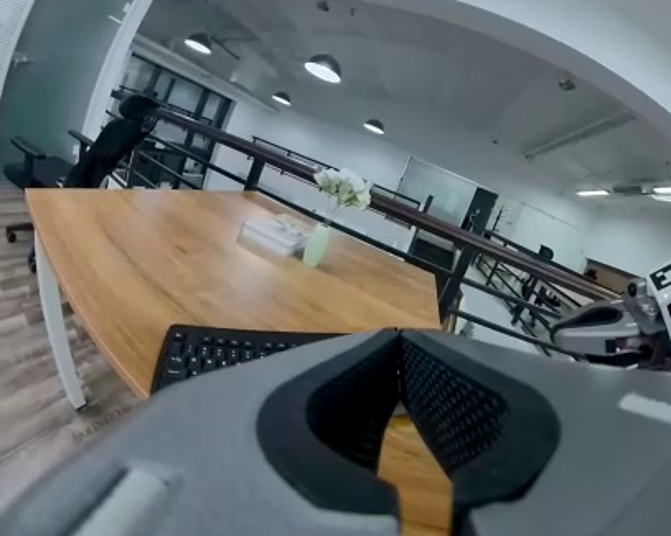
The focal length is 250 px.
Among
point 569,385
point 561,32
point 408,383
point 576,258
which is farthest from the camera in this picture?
point 576,258

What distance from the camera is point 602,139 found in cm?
223.2

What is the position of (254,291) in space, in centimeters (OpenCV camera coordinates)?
(-17.3, 5.2, 55.3)

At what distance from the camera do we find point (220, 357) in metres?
0.341

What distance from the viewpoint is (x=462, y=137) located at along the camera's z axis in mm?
4914

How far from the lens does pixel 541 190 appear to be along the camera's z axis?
15.256 ft

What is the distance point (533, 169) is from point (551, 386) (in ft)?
22.990

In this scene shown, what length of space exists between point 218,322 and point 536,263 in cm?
133.3

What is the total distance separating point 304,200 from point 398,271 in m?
5.561

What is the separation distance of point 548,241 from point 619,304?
7042mm

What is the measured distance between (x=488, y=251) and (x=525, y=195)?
5736 millimetres

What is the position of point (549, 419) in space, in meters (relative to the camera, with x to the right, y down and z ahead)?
(0.046, 0.039, 0.042)

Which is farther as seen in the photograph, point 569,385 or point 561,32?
point 561,32

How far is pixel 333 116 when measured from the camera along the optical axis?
591.3 cm

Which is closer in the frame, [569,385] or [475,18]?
[569,385]

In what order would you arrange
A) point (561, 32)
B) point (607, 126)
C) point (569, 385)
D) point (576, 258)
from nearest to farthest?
point (569, 385) < point (561, 32) < point (607, 126) < point (576, 258)

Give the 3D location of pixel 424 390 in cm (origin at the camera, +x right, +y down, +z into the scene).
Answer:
(3.1, 4.7, 8.9)

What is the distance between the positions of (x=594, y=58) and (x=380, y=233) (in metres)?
4.738

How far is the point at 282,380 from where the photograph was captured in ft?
0.241

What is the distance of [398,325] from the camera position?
61.8 cm

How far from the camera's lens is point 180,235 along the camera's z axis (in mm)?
619

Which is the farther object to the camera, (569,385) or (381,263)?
(381,263)

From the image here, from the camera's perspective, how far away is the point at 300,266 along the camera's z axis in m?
0.739
